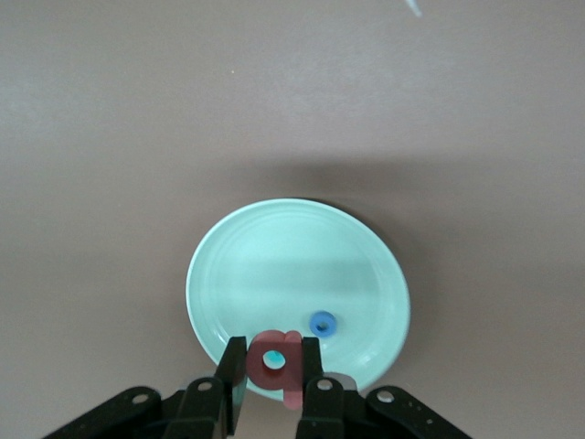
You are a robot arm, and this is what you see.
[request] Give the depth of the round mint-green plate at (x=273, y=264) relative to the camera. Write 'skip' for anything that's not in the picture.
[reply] Close to 325 mm.
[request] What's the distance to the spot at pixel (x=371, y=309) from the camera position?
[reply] Somewhere near 319 mm.
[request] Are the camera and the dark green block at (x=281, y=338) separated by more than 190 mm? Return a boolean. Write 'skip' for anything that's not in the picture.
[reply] skip
